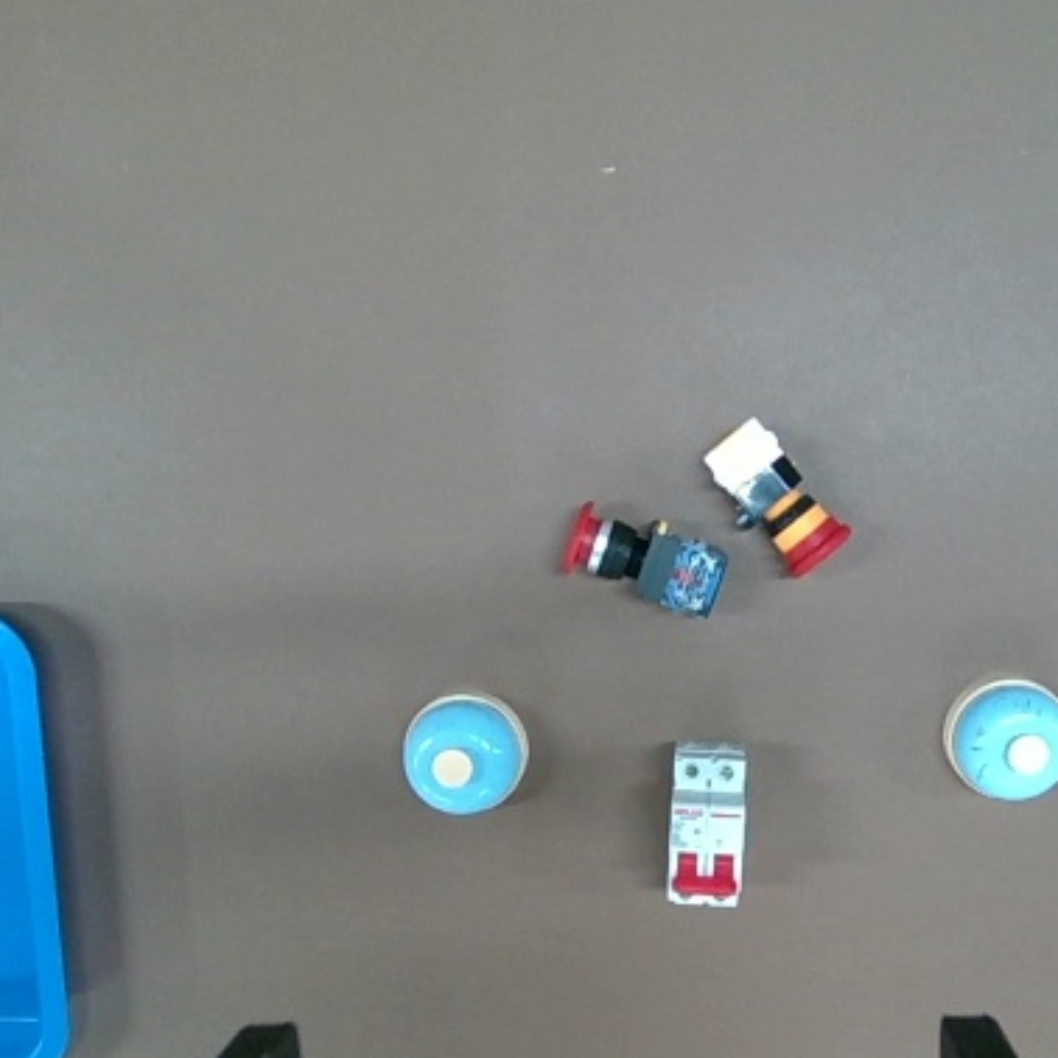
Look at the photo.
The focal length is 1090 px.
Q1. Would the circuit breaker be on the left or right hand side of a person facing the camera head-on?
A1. left

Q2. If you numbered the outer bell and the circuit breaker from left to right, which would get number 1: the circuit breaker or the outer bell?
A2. the circuit breaker

